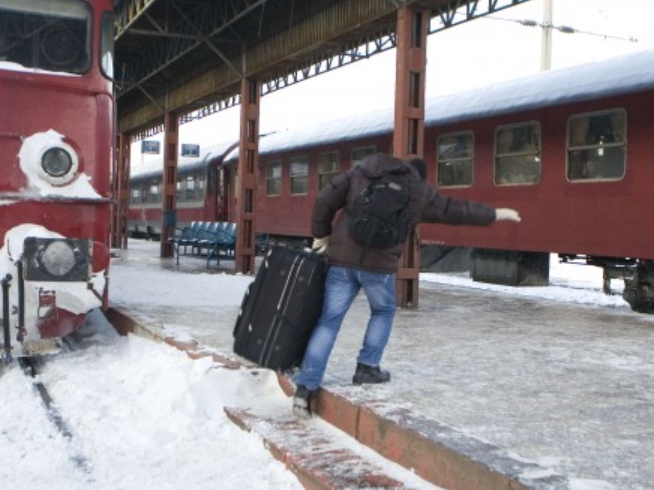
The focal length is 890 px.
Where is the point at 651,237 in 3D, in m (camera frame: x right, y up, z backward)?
(3.83, 0.09, -10.46)

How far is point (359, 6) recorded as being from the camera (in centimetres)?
1196

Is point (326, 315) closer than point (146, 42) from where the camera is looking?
Yes

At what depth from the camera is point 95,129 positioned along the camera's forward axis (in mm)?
6815

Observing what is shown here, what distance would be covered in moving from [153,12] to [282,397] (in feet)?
43.3

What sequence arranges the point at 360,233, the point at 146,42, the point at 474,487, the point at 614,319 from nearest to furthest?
the point at 474,487 → the point at 360,233 → the point at 614,319 → the point at 146,42

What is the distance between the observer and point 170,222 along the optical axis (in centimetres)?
2124

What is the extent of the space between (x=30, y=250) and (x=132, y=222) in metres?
29.2

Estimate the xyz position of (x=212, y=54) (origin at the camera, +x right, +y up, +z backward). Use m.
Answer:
(-2.32, 3.86, -18.09)

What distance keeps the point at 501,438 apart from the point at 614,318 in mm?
6132

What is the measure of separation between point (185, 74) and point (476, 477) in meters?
17.9

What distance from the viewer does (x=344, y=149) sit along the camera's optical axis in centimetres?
1732

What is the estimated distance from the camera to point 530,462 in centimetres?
349

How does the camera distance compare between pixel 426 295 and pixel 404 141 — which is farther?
pixel 426 295

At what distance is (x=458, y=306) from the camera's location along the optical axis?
10.7 metres

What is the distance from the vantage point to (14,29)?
6682mm

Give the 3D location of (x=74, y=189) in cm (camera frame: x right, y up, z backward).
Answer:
(-184, 40, -648)

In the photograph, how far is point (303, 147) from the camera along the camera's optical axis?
62.3 feet

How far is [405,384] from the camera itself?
17.1 ft

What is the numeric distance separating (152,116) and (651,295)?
1680 centimetres

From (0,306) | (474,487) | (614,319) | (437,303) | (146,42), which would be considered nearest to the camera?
(474,487)

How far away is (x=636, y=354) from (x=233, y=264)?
15.2 m

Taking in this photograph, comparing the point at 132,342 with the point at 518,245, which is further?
the point at 518,245
